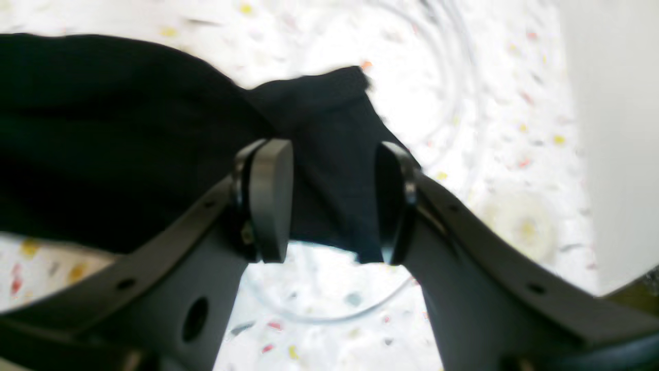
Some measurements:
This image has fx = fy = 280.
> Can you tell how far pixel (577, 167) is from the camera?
Around 274 mm.
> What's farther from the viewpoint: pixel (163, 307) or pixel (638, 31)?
Pixel (638, 31).
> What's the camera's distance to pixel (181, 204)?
Around 176 mm.
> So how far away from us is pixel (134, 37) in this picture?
Around 188 mm.
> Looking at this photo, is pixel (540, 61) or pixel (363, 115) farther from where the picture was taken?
Pixel (540, 61).
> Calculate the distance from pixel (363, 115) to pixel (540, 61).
Around 184 mm.
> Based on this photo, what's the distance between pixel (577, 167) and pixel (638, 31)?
Around 168 mm.
